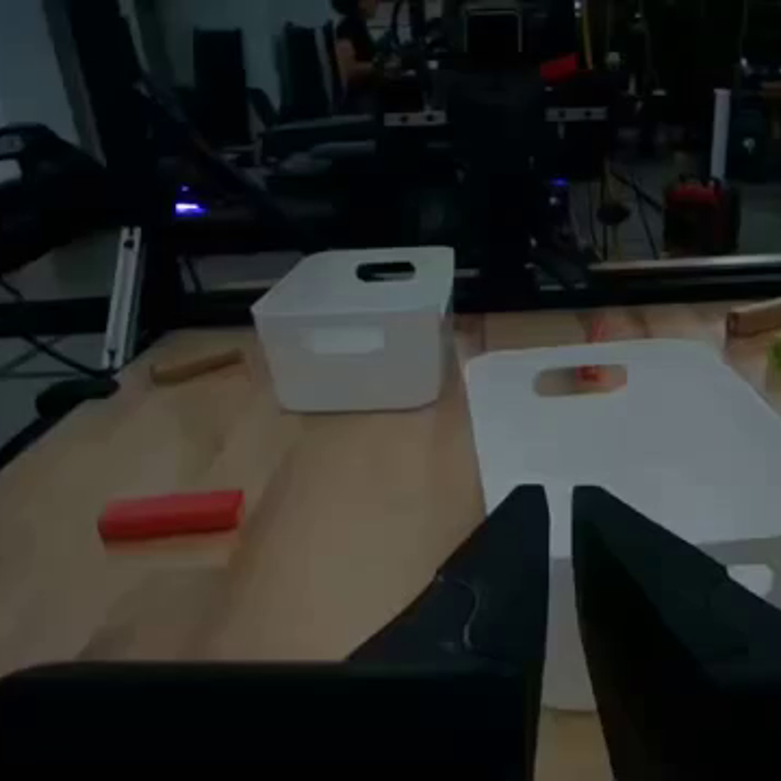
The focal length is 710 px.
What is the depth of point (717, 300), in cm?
73.9
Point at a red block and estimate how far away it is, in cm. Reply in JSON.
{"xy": [181, 513], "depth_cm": 39.2}
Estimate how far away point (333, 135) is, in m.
1.036
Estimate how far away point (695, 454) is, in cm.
40.2
